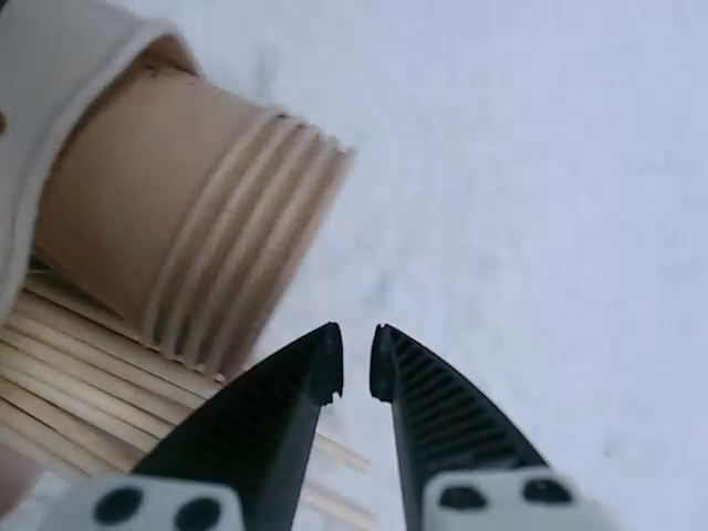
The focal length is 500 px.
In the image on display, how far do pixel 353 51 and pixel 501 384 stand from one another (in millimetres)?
147

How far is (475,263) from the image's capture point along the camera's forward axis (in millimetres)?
204

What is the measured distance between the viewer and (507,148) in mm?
200

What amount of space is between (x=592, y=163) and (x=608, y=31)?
0.05 meters

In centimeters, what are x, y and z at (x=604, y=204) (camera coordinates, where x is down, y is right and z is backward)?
(-2.6, 9.8, -20.7)

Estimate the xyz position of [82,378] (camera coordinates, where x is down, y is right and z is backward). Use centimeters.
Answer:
(4.2, -10.7, -18.8)

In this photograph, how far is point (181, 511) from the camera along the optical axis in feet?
0.24

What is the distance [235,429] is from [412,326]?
0.389ft

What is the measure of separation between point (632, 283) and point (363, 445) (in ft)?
0.43

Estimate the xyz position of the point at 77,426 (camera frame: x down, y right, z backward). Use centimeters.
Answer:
(6.1, -10.9, -18.9)

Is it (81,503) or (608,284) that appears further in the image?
(608,284)

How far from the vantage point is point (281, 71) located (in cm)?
18.9

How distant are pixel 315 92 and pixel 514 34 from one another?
82mm

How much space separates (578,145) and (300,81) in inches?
4.48

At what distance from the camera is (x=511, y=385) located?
0.21 meters

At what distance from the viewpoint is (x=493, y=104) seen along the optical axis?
198 mm

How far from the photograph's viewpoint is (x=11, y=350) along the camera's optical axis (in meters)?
0.18

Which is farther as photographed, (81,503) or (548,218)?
(548,218)

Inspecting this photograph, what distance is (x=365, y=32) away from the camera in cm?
19.2

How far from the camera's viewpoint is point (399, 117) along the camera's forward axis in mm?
194

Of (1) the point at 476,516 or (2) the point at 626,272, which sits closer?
(1) the point at 476,516
